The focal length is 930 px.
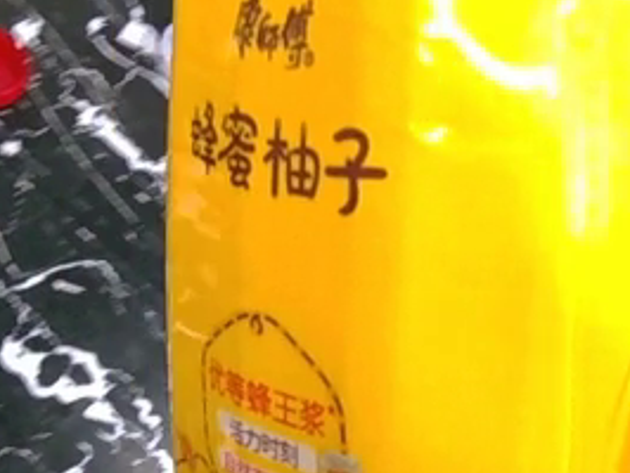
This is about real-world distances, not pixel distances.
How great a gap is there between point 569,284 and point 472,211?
0.040 feet

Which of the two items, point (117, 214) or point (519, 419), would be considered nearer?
point (519, 419)

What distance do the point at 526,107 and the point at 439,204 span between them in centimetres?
1.1

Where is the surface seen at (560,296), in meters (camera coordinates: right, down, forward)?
(0.023, 0.006, 0.085)

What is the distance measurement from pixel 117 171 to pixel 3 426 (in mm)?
120

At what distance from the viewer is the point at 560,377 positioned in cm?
8.6

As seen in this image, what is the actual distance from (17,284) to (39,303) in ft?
0.038

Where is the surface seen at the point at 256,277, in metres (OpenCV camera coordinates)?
(-0.005, 0.004, 0.090)

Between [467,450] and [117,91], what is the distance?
0.374 metres

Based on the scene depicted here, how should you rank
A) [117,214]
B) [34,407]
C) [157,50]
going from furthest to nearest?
[157,50]
[117,214]
[34,407]

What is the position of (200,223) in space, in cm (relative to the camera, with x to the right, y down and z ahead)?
(-1.1, -0.1, 9.6)

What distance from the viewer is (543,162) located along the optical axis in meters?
0.082

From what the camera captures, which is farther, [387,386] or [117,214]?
[117,214]

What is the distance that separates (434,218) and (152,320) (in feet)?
1.085

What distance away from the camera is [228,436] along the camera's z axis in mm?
96

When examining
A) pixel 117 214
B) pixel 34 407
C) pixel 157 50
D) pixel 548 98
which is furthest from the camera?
pixel 157 50

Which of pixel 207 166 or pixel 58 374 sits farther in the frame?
pixel 58 374

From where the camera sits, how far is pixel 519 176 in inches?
3.23

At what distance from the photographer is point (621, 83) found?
85 millimetres

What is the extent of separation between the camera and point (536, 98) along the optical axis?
0.268 feet

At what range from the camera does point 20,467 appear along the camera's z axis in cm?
36.6

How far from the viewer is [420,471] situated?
0.282 ft

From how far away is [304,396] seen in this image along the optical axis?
0.088 meters
